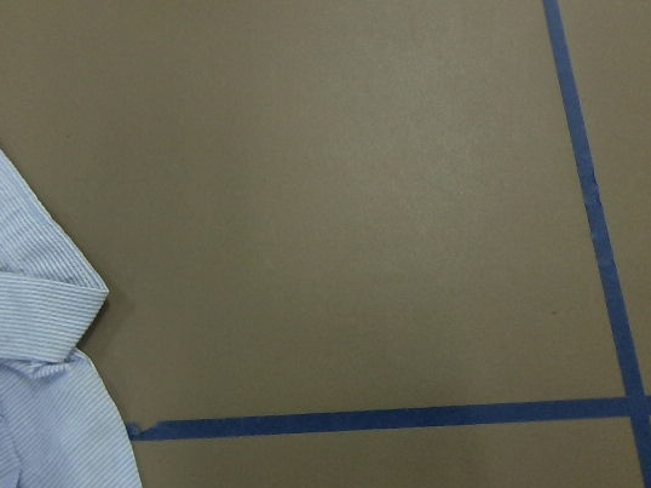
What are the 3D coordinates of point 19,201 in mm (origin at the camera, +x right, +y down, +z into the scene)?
(-190, -26, 343)

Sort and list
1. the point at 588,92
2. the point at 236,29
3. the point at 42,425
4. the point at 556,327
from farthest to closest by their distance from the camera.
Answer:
the point at 236,29 > the point at 588,92 > the point at 556,327 > the point at 42,425

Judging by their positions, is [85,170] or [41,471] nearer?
[41,471]

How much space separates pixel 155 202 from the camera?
13.47 inches

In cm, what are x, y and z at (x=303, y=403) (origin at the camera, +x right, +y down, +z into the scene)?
(-1.2, 8.6, 30.1)

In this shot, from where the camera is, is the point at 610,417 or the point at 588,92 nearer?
the point at 610,417

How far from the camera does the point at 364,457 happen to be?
11.50 inches

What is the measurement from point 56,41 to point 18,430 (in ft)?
0.85

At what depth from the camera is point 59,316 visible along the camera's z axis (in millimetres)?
312

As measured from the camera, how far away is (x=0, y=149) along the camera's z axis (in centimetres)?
35.9

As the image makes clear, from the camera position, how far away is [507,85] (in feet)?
1.18

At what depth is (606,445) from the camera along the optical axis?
0.953 ft

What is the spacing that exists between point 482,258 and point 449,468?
115mm

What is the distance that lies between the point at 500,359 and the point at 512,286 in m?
0.04

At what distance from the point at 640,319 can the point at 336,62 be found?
0.24 m

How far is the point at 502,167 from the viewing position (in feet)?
1.12

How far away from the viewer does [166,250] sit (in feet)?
1.09

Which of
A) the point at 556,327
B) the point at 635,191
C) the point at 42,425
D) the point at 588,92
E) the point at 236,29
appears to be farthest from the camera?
the point at 236,29

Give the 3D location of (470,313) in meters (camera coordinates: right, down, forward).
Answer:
(0.081, 0.038, 0.314)

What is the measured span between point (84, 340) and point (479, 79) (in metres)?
0.29

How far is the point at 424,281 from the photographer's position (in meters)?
0.32

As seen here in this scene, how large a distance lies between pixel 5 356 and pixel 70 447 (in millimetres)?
66

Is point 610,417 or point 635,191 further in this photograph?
point 635,191
